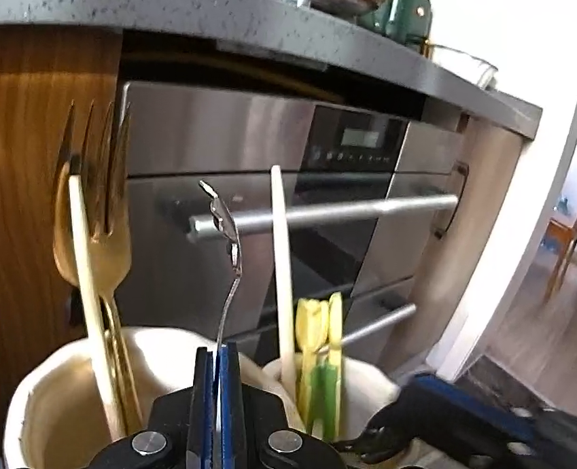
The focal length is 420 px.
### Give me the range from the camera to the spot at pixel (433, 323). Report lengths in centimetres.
Approximately 109.0 cm

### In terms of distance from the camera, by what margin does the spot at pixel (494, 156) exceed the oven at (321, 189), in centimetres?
Approximately 36.9 cm

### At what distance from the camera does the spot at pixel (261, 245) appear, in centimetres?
Approximately 45.5 cm

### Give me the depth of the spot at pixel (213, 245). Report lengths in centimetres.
Approximately 40.8 cm

